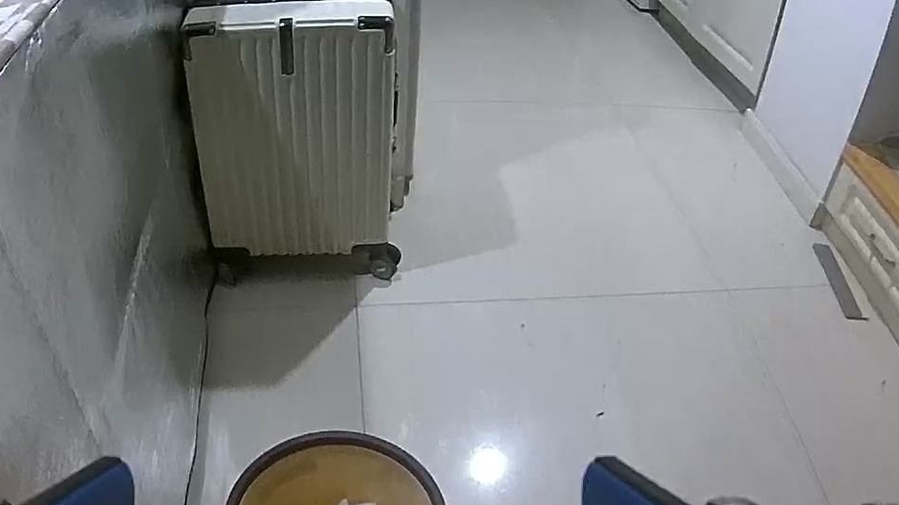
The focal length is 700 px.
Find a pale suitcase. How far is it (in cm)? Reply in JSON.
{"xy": [289, 61], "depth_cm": 107.6}
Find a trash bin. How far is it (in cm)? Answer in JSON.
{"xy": [304, 475], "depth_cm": 85.8}
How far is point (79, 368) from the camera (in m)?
0.64
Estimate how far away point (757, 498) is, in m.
1.01
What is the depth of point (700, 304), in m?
1.34
